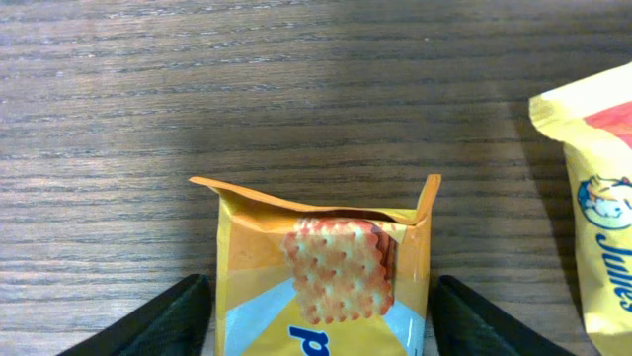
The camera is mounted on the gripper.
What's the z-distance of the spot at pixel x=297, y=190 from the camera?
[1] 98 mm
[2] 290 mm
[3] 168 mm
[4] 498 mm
[1]
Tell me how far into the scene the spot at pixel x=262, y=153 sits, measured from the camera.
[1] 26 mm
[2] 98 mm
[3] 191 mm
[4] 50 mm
[2]
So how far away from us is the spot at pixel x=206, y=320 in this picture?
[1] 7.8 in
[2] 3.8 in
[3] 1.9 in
[2]
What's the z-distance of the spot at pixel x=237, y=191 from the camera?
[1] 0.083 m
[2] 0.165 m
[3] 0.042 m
[1]
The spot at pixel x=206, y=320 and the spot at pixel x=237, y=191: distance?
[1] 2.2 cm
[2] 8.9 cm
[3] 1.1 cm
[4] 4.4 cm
[4]
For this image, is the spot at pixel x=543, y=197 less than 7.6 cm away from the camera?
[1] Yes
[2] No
[2]
